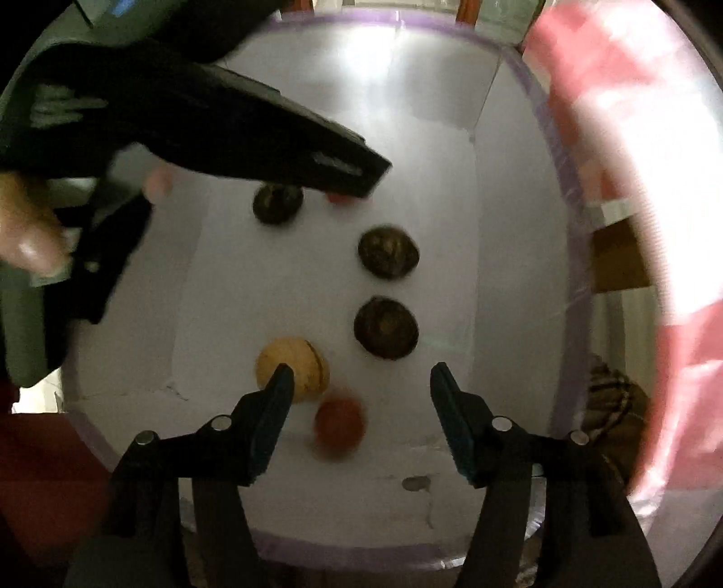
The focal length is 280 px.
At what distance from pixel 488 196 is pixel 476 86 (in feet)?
0.358

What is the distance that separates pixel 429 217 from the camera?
0.740ft

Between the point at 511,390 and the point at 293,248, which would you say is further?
the point at 293,248

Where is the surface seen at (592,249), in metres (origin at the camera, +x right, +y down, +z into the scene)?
(0.101, -0.022, 0.091)

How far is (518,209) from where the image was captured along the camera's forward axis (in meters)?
0.159

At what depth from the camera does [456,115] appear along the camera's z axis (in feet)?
0.739

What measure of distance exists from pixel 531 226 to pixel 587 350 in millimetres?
87

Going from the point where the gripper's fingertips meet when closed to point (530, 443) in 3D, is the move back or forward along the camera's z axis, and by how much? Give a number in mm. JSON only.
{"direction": "back", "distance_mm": 64}

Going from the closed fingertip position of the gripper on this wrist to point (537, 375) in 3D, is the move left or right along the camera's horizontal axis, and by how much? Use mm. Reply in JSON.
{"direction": "right", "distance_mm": 92}

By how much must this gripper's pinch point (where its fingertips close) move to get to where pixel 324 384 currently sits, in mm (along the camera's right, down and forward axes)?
(-28, 22, 59)

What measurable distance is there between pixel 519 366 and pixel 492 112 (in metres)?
0.210

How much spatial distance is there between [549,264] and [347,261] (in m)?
0.147

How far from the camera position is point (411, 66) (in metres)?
0.181

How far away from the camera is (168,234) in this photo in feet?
0.601

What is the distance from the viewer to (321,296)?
21.4cm

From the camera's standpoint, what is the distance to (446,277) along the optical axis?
217mm

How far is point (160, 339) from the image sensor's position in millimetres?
184

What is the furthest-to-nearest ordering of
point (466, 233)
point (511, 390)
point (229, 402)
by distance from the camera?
1. point (466, 233)
2. point (229, 402)
3. point (511, 390)

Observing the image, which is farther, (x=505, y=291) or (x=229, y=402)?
(x=229, y=402)

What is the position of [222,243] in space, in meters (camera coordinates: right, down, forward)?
(-0.124, -0.050, 0.222)

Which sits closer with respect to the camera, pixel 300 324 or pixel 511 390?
pixel 511 390

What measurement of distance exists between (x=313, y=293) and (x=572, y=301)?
17.6 centimetres

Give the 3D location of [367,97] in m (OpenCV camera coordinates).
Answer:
(0.005, -0.200, 0.223)

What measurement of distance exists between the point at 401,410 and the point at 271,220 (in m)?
0.185

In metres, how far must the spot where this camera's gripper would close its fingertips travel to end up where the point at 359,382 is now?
0.077

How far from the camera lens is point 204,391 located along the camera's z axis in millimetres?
201

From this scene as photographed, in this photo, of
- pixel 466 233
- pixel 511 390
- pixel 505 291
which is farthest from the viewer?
pixel 466 233
